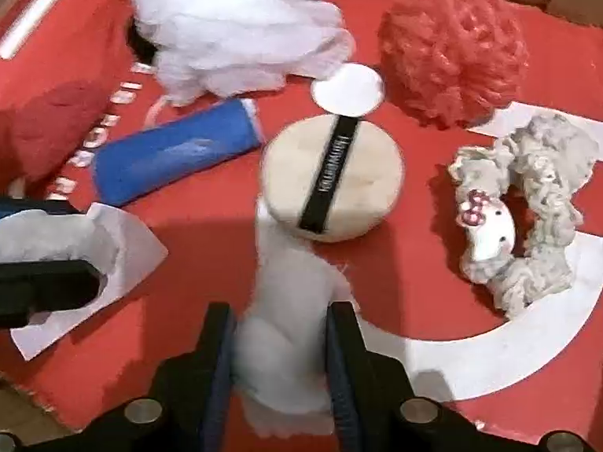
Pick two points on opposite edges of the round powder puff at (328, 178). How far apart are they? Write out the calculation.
True size ~ 5.2 cm
Endpoints: (262, 166), (399, 191)
Size in the image = sqrt((399 - 262)**2 + (191 - 166)**2) = 139 px
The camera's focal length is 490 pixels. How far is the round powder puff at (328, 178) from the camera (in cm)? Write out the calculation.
Depth = focal length * true size / size in the image = 490 * 5.2 / 139 = 18.3 cm
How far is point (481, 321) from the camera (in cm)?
14.7
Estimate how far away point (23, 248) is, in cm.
13.4
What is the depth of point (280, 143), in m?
0.187
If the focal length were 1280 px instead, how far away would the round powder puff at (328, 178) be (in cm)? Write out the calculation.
Depth = focal length * true size / size in the image = 1280 * 5.2 / 139 = 47.9 cm
